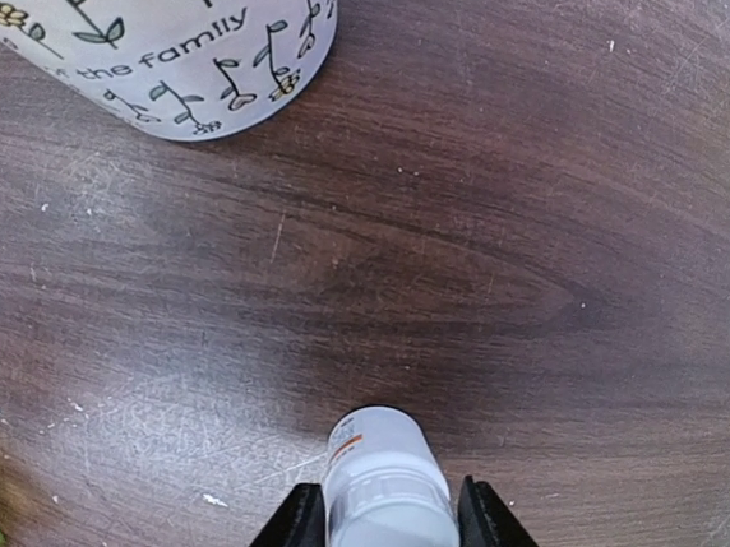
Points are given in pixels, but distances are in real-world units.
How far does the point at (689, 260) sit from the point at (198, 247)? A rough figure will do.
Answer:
About 188 mm.
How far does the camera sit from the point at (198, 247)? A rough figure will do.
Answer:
About 134 mm.
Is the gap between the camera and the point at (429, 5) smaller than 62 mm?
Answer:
Nope.
